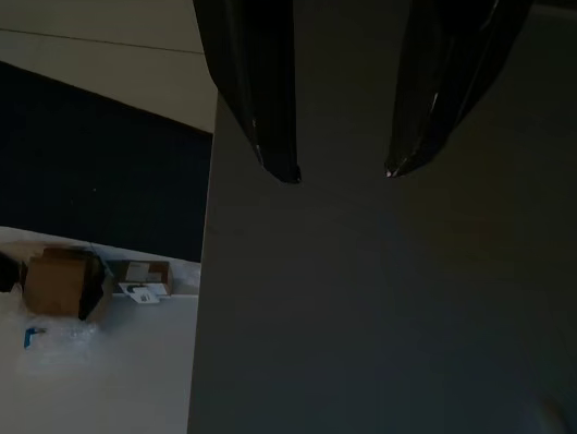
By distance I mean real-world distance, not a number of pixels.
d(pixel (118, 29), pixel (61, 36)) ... 12.9 cm
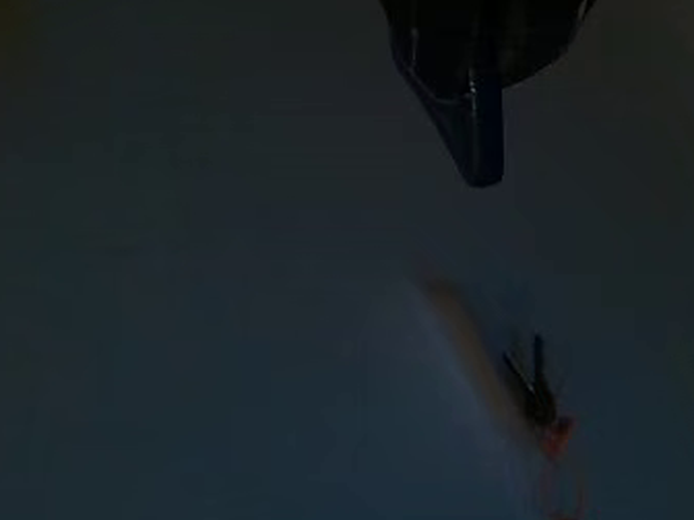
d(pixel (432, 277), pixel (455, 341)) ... 3.7 cm
